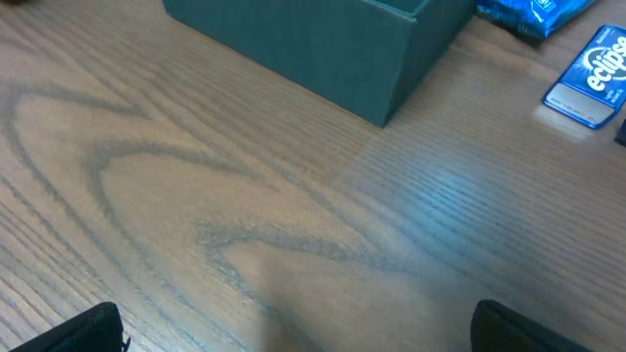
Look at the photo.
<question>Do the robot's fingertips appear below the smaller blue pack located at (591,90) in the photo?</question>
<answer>Yes.</answer>
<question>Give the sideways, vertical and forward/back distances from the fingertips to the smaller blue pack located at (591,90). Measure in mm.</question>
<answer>Travel 187 millimetres right, 40 millimetres up and 160 millimetres forward.</answer>
